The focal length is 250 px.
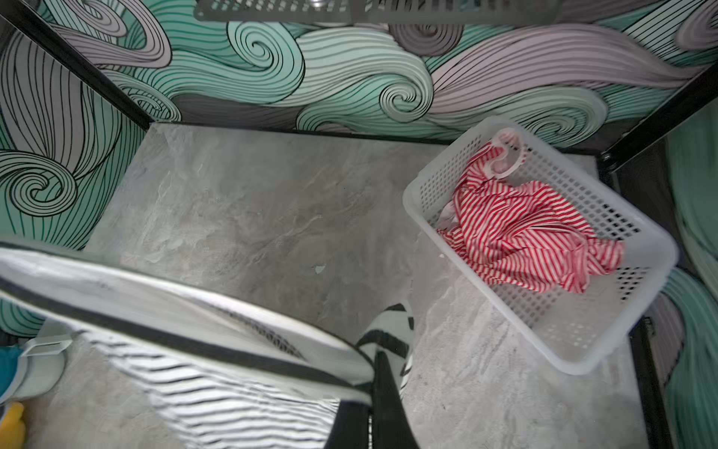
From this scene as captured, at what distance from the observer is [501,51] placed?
1.434 ft

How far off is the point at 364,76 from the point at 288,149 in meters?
0.24

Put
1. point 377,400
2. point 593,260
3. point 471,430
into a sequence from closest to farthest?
1. point 377,400
2. point 471,430
3. point 593,260

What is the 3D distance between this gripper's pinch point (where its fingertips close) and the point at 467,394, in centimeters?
42.4

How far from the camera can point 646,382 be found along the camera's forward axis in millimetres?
409

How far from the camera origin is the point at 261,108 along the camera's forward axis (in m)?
0.64

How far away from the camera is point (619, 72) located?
431mm

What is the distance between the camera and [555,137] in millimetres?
578

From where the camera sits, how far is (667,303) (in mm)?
443

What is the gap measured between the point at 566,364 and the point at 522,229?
20.5 cm

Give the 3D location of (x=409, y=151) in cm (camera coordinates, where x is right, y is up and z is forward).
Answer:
(9.7, 15.3, 59.7)

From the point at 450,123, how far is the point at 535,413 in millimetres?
541

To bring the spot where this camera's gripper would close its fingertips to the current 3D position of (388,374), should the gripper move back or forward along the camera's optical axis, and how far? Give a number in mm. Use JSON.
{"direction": "back", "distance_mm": 17}

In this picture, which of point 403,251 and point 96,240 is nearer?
point 403,251

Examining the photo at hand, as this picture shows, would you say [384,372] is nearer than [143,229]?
Yes

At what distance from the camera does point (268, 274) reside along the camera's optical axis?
51.9 centimetres

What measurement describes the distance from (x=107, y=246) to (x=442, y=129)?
0.81 m

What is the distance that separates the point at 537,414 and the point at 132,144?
1.10 m

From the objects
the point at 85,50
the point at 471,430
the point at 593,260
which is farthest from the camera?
the point at 85,50

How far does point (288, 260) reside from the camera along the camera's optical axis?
52.6 centimetres

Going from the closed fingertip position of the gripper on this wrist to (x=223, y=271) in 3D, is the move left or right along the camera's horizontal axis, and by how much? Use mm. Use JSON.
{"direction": "left", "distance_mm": 303}

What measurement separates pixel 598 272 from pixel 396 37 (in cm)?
51.8

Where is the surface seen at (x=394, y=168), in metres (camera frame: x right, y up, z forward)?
(0.060, 0.114, 0.584)

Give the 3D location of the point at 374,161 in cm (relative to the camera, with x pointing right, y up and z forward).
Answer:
(1.6, 13.2, 59.5)

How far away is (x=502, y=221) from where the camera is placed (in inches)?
18.90

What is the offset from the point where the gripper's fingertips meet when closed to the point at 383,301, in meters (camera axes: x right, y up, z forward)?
(0.030, -0.091, 0.387)

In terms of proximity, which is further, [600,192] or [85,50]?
[85,50]
